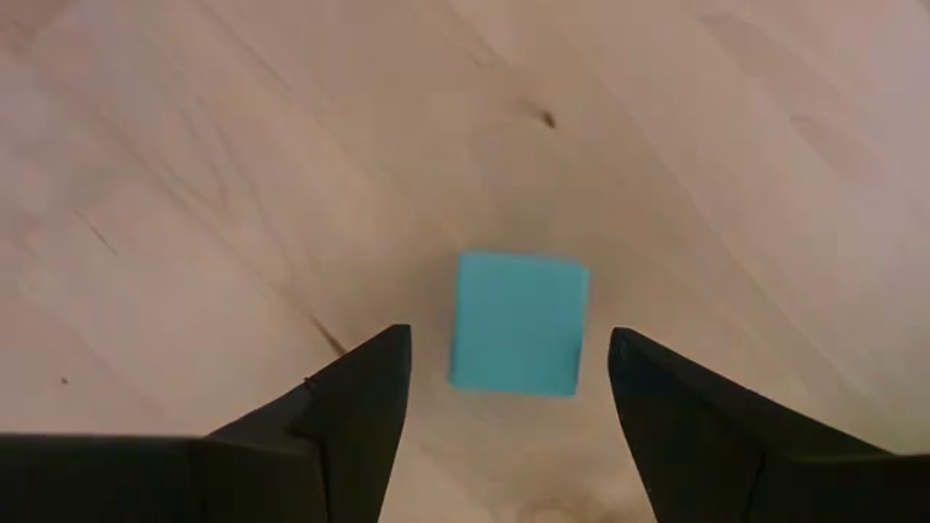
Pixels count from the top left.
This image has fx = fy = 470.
Camera-to-single mint-green cube near [518, 323] range, in millimeters?
111
To point the jaws dead-on at the single mint-green cube near [518, 323], how much should they move horizontally and vertically in the end effector's frame, in millimeters? Count left and down as positive.
(-1, -5)
